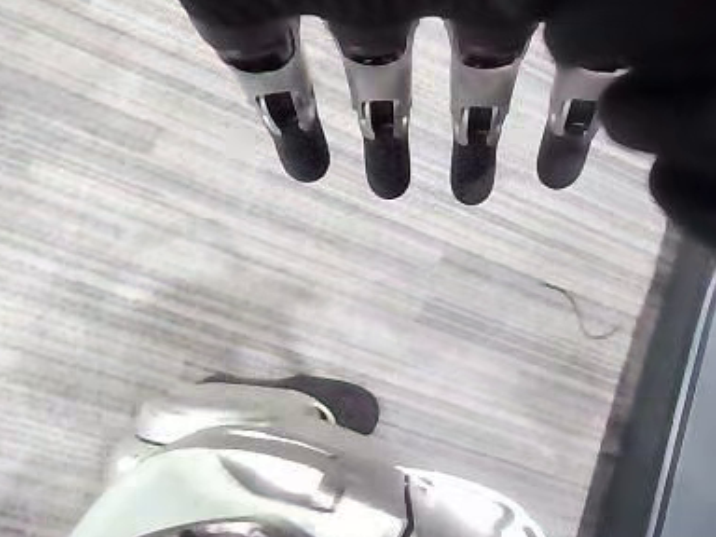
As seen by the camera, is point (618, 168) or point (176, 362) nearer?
point (176, 362)

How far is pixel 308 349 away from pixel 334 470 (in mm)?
388

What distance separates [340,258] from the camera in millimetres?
596

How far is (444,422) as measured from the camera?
0.58 meters

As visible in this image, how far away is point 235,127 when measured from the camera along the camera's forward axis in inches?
23.80

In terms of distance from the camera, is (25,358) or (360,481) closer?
(360,481)

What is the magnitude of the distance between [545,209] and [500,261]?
8.2cm

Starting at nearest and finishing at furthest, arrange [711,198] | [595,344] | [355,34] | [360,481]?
[711,198] < [355,34] < [360,481] < [595,344]

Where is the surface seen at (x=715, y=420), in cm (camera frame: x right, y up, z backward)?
(33.8, -14.3, -48.4)

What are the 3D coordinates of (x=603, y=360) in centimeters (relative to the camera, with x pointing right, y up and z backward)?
(27.8, -10.4, -60.6)

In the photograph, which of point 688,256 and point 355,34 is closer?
point 355,34

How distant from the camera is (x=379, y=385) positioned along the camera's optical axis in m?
0.58

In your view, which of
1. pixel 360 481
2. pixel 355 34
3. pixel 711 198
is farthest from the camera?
pixel 360 481

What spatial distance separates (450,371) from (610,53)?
0.55 m

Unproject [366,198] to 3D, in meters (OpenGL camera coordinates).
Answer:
(0.012, 0.072, -0.607)

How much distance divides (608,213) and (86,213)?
21.13 inches

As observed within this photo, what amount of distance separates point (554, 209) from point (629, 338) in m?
0.17

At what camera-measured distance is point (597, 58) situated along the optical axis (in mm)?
66

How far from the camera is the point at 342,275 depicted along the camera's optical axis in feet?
1.95

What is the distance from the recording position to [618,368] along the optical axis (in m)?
0.60

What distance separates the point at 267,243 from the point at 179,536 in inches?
17.66

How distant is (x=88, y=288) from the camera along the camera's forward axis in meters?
0.57

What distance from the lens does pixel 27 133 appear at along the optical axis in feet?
1.92
